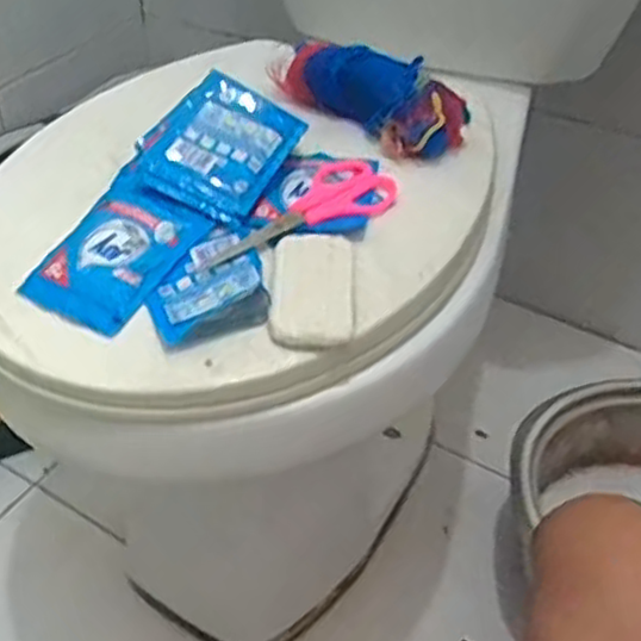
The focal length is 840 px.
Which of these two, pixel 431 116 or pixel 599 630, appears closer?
pixel 599 630

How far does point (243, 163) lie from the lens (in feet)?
1.83

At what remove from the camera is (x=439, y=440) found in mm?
1002

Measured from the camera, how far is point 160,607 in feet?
2.72

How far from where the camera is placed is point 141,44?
1.33 metres

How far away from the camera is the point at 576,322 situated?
1.18m

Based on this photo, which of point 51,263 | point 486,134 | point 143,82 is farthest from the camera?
point 143,82

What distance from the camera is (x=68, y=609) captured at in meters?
0.82

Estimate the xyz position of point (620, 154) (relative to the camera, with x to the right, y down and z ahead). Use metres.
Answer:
(0.362, -0.203, 1.055)

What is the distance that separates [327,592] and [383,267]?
45.1 centimetres

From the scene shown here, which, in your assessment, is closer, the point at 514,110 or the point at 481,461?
the point at 514,110

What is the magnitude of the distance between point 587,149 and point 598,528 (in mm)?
616

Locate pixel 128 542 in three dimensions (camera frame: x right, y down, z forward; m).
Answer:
(-0.200, 0.230, 0.862)

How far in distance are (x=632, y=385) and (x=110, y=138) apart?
0.57m

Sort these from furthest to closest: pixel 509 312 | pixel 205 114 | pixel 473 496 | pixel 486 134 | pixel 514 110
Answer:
pixel 509 312 → pixel 473 496 → pixel 514 110 → pixel 486 134 → pixel 205 114

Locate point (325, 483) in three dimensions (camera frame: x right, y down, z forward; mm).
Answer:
(4, 176, 923)

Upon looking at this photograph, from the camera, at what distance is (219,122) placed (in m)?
0.57

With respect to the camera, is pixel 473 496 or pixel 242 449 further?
pixel 473 496

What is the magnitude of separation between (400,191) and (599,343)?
691 millimetres

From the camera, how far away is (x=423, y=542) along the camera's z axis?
96.6 centimetres

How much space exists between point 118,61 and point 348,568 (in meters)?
0.92

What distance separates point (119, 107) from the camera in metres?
0.68

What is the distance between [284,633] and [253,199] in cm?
46.4
